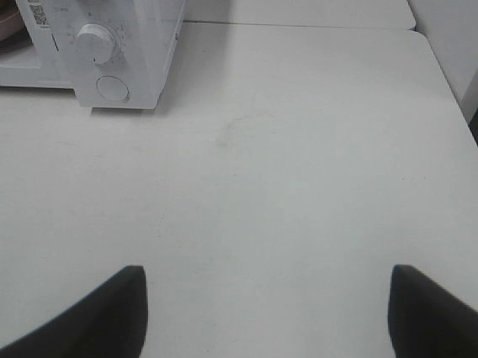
forward distance from the gripper tips along the approach axis to the round button seen at (x=113, y=88): 15.8 inches
the round button seen at (x=113, y=88) left or right of hand: left
